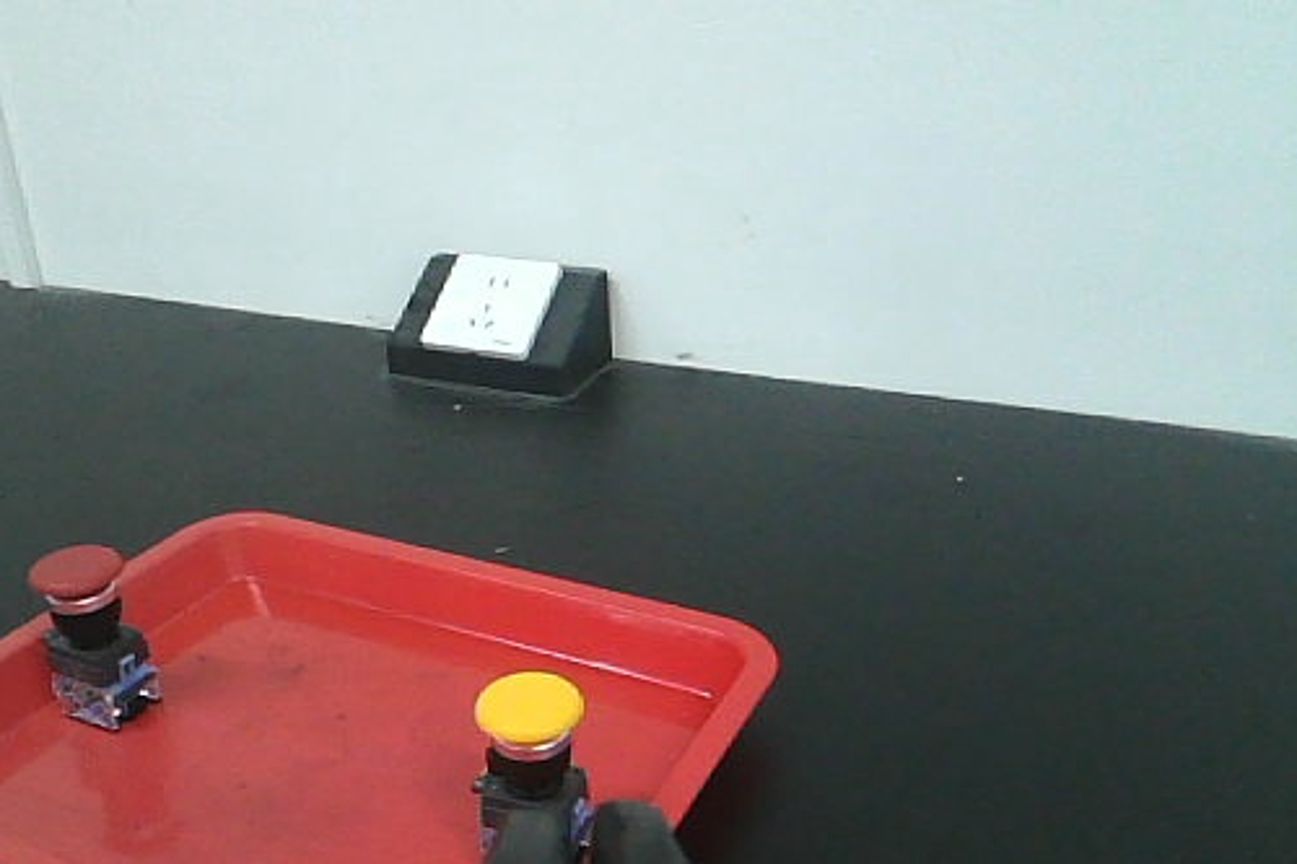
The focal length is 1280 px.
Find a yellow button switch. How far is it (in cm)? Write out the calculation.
Pixel: (530, 707)
Endpoints: (475, 709), (582, 709)
Apparent size = 582 - 475 = 107 px
Physical size ≈ 3.8 cm
Depth = focal length * physical size / apparent size = 1280 * 3.8 / 107 = 45.5 cm
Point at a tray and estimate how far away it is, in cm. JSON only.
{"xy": [281, 818], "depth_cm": 52.2}
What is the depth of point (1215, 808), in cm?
51.6
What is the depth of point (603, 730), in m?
0.569
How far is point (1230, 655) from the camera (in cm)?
61.1
